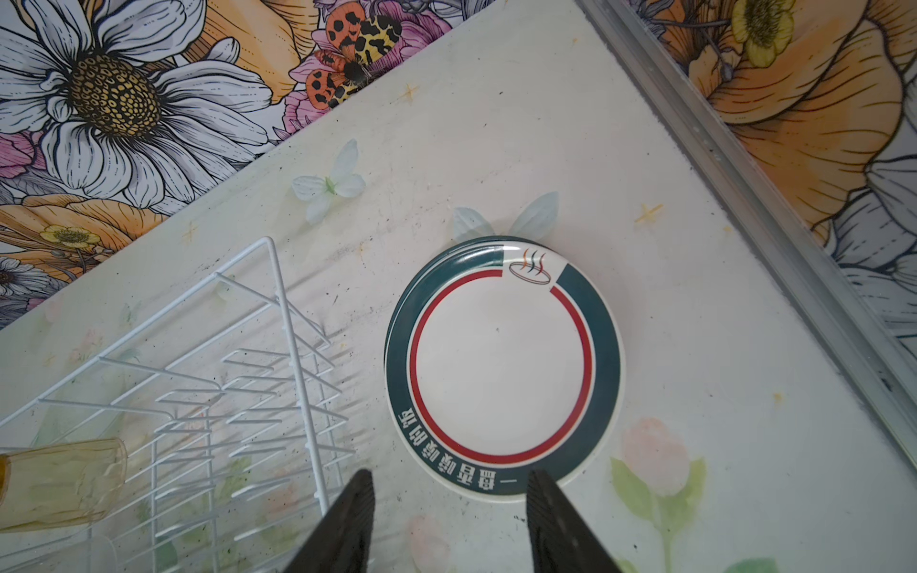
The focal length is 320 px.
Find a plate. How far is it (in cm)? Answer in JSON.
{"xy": [504, 356], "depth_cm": 25.5}
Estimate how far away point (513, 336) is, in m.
0.257
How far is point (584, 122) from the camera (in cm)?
30.6
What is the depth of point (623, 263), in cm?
26.1
